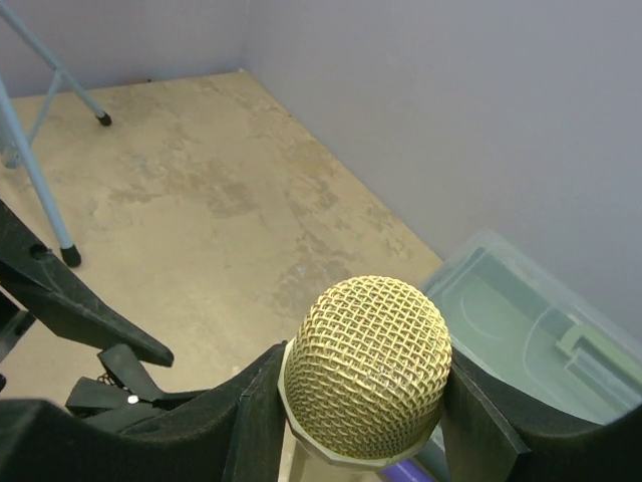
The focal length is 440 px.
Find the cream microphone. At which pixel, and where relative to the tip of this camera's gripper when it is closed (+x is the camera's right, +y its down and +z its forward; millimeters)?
[368,362], offset (-3, -9, -43)

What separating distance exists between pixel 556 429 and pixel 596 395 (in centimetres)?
41.6

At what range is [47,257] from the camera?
0.218m

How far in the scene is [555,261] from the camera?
0.608m

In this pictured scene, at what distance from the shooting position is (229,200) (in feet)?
2.453

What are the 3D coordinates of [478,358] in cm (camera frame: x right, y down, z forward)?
(14.5, 10.8, 38.4)

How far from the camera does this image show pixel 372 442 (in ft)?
0.346

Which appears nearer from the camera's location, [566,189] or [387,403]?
[387,403]

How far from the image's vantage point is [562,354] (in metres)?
0.410

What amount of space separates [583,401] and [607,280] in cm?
25.0

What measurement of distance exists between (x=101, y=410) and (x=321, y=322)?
0.459 ft

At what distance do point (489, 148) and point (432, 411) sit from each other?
605mm

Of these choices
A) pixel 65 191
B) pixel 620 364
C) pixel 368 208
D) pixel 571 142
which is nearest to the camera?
pixel 620 364

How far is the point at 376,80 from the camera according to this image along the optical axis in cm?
76.2

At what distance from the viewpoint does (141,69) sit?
912 mm

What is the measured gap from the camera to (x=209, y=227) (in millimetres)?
697

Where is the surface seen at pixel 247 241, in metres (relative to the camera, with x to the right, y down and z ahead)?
(-0.113, 0.001, 0.696)

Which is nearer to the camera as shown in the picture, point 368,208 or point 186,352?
point 186,352
